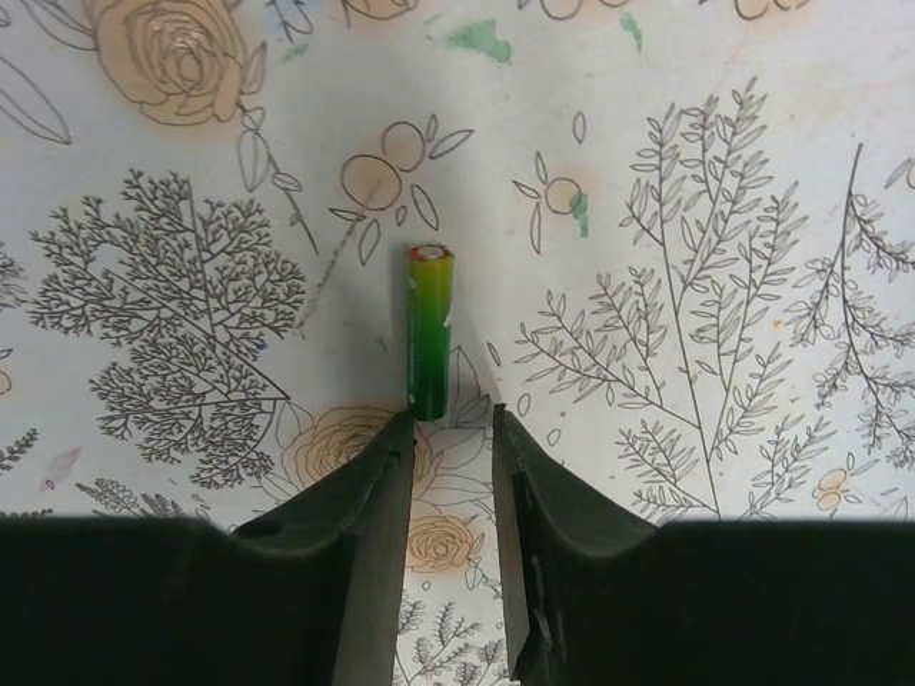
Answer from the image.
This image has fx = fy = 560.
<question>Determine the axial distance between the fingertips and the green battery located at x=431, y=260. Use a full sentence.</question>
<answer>Along the tool axis, the green battery located at x=431, y=260 sits beyond the tool tip by 1.0 cm.</answer>
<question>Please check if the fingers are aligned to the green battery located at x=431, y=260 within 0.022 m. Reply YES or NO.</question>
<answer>NO</answer>
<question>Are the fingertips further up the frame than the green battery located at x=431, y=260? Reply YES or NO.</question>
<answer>NO.</answer>
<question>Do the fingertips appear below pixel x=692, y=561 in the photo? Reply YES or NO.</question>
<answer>NO.</answer>
